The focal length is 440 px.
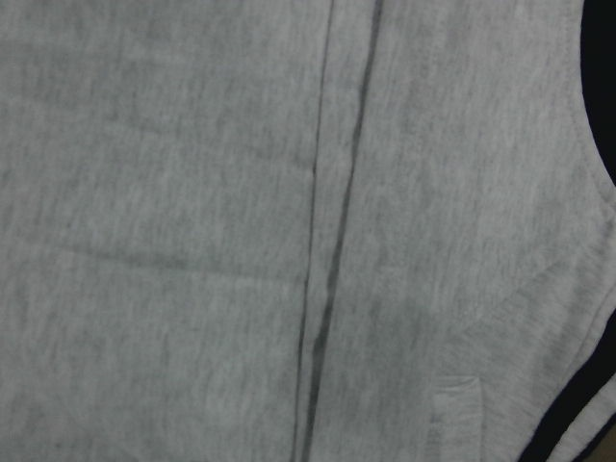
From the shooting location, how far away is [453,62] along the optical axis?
161mm

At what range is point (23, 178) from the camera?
0.441ft

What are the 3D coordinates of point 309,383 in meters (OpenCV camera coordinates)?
(0.000, 0.053, 0.153)

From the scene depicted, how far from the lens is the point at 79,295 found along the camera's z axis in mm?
139

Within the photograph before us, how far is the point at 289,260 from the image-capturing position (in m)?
0.152

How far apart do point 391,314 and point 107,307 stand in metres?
0.095

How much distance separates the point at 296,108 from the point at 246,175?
0.094 ft

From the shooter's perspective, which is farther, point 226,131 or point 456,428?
point 456,428

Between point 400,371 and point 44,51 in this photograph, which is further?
point 400,371

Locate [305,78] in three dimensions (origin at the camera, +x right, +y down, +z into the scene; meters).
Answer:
(-0.001, -0.051, 0.150)

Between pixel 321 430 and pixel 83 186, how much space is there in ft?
0.364

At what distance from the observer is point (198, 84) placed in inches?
5.65

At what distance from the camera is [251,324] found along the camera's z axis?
151mm

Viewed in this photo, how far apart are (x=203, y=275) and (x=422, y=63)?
10.6 cm

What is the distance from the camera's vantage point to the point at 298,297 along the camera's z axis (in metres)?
0.154

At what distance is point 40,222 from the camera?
13.6cm

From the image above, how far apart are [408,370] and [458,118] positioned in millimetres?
92

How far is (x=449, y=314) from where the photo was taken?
0.542 feet

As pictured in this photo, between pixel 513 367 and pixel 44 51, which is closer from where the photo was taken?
pixel 44 51

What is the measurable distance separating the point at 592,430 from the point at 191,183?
0.183 meters

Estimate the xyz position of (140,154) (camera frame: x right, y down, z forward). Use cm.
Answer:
(-5.4, -2.4, 14.1)
